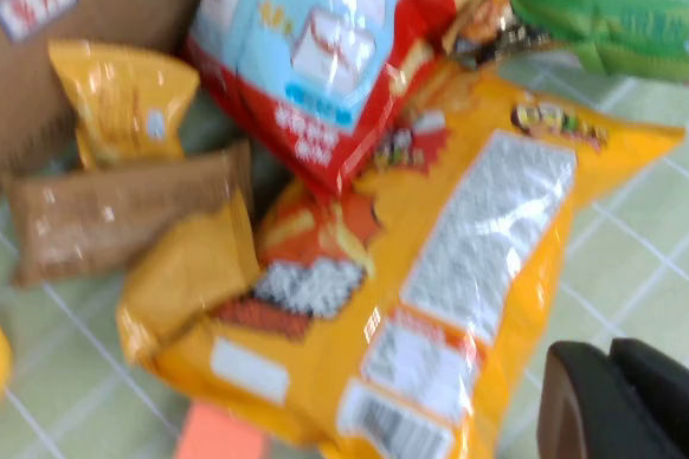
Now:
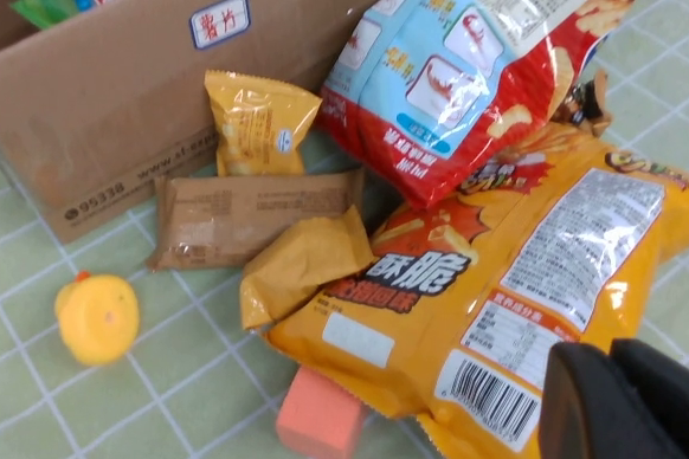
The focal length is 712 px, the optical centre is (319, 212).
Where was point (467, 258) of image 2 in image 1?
[362, 270]
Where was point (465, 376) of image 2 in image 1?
[368, 413]
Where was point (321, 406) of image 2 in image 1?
[220, 444]
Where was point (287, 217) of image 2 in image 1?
[166, 212]
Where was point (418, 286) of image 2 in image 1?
[311, 309]
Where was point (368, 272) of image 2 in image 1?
[257, 292]
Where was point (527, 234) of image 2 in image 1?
[426, 231]
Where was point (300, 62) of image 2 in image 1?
[156, 14]
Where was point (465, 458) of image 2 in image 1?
out of view
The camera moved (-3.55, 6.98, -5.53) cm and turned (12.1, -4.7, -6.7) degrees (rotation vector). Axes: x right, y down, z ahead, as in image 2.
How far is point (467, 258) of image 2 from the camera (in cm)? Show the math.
In image 1: (362, 270)
Lens distortion: small
With the camera's turn undone = (362, 270) rotated by (-12.1, 4.7, 6.7) degrees = (408, 436)
Shift in y = 436 - 258 = 178 px
Pixels from centre = 436 - 212 = 224 px
Depth = (focal length · move down - pixels from centre · move ahead) / shift = (712 · 6.98 - 224 · (-5.53)) / 178 = (4969.76 - (-1238.72)) / 178 = 6208.48 / 178 = 34.9 cm
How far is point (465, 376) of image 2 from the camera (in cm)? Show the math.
In image 1: (368, 413)
Lens distortion: small
With the camera's turn undone = (368, 413) rotated by (-12.1, 4.7, 6.7) degrees = (399, 599)
Shift in y = 599 - 376 = 223 px
Pixels from centre = 599 - 212 = 387 px
Depth = (focal length · move down - pixels from centre · move ahead) / shift = (712 · 6.98 - 387 · (-5.53)) / 223 = (4969.76 - (-2140.11)) / 223 = 7109.87 / 223 = 31.9 cm
